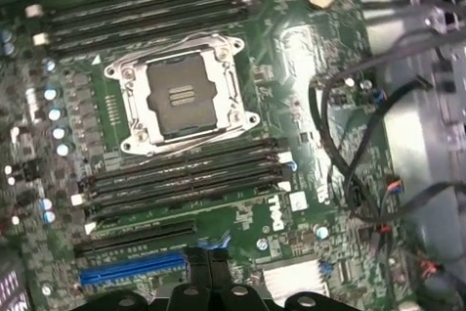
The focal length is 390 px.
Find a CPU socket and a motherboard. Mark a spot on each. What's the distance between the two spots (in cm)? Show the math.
CPU socket: at (182, 95), depth ~ 28.0 cm
Motherboard: at (125, 124), depth ~ 28.3 cm
Gap in the image plane ~ 4.7 cm
Depth gap = 28.3 - 28.0 = 0.3 cm
Distance = sqrt(gap in the image plane**2 + depth gap**2) = sqrt(4.7**2 + 0.3**2) = 4.7 cm
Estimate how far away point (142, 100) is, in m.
0.277
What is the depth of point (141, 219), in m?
0.284
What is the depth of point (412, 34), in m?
0.297
